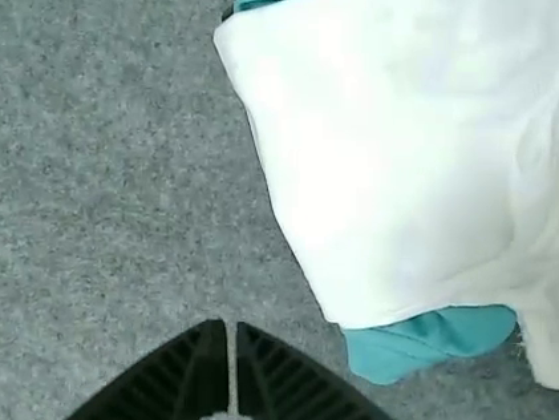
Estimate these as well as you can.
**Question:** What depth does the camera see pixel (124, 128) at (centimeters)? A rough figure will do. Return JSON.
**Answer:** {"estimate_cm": 32}

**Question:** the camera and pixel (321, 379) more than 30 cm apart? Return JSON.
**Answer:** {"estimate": false}

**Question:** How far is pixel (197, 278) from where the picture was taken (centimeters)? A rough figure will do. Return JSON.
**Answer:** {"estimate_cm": 30}

